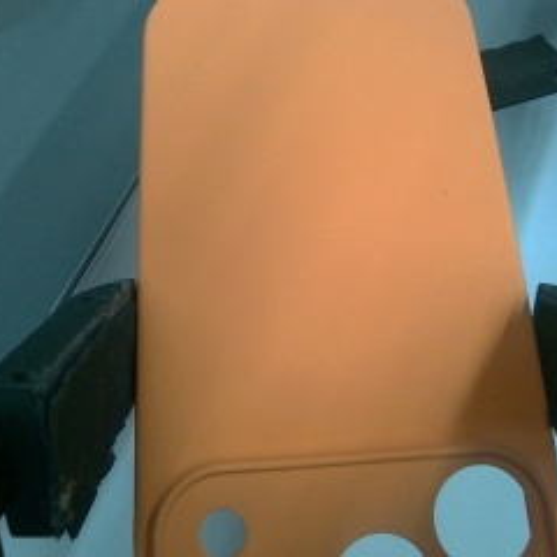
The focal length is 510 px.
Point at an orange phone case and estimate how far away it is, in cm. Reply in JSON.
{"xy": [340, 379], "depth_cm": 8.2}
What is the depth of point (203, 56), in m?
0.100
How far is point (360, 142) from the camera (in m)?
0.094
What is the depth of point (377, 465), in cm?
7.8
